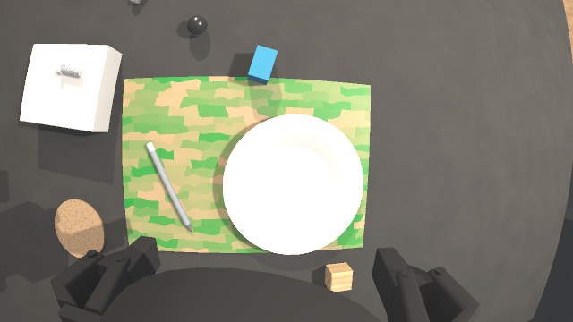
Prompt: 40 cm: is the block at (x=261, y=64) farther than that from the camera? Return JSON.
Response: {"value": false}

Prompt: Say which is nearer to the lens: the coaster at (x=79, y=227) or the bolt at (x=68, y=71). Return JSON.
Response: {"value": "bolt"}

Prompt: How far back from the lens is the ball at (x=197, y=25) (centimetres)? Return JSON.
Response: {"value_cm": 29.5}

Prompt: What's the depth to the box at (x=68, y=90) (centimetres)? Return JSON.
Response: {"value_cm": 26.1}

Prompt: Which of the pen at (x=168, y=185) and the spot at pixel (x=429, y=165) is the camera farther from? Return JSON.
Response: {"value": "spot at pixel (x=429, y=165)"}

